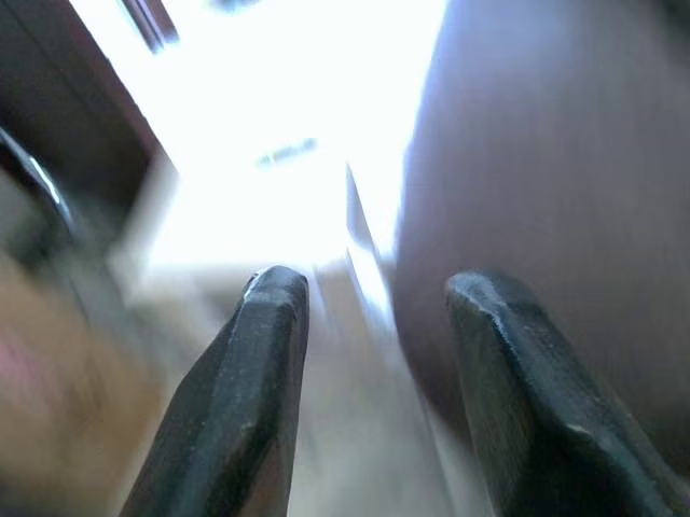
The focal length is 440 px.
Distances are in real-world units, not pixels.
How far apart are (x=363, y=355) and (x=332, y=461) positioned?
0.695 ft

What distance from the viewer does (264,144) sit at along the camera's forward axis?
0.821 metres

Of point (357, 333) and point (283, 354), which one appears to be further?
point (357, 333)

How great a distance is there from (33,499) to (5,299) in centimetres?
34.8

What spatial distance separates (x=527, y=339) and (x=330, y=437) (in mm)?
854

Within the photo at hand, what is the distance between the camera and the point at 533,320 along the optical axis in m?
0.071

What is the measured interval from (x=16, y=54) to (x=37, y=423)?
2.326 feet

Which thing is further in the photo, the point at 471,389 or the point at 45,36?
the point at 45,36

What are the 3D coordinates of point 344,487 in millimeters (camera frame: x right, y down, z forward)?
(-9, 425, 797)

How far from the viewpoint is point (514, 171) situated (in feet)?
0.854

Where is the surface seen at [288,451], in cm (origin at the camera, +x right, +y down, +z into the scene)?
(-1.0, 3.2, 7.1)

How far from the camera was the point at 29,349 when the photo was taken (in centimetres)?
76.1

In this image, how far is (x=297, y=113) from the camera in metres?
0.835

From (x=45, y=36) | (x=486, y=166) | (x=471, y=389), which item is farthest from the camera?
(x=45, y=36)

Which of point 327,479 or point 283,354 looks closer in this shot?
point 283,354

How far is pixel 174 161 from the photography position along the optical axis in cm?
87.5

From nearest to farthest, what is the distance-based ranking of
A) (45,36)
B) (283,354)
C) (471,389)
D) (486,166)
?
1. (283,354)
2. (471,389)
3. (486,166)
4. (45,36)

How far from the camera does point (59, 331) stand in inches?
31.36

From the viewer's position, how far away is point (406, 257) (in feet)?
0.872

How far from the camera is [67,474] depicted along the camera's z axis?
2.605ft

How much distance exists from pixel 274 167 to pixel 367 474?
58.6 cm

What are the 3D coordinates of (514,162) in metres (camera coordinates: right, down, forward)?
(0.101, -0.057, 0.265)

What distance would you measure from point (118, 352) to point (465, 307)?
3.097ft
